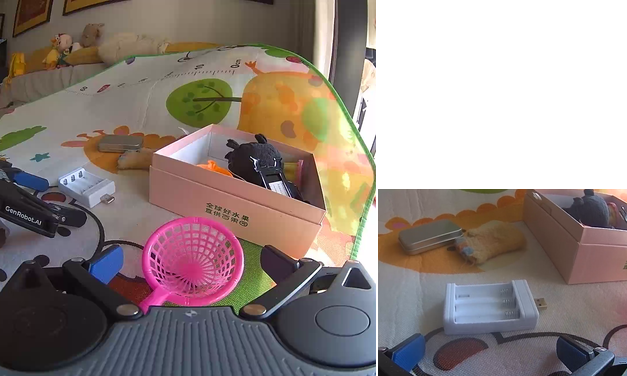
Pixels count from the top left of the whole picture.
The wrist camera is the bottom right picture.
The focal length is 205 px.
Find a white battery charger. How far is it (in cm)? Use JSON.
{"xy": [490, 309], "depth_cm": 17.6}
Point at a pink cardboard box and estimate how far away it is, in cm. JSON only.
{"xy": [593, 248], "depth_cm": 18.8}
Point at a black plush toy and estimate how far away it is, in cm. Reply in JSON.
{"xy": [591, 210], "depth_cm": 27.3}
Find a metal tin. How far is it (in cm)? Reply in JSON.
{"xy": [430, 236], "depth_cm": 26.7}
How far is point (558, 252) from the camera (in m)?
0.231
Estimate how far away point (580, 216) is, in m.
0.283
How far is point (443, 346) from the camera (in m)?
0.154
